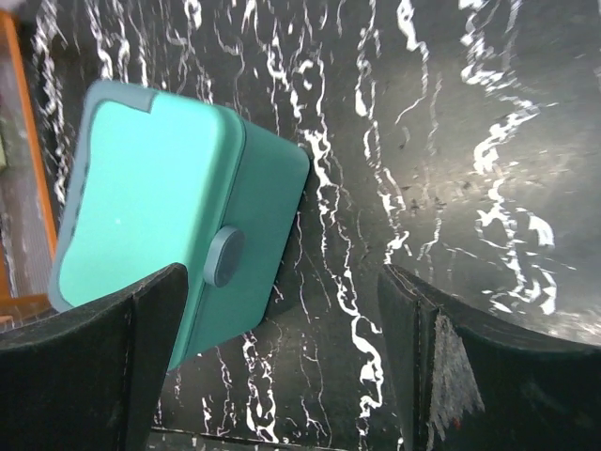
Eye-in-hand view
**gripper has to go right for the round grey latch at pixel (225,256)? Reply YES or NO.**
NO.

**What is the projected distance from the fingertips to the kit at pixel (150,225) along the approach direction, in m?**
Around 0.095 m.

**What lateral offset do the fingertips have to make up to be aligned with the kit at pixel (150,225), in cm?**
Left 10.1 cm.

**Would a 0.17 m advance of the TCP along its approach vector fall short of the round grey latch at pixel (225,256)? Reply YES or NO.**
NO.

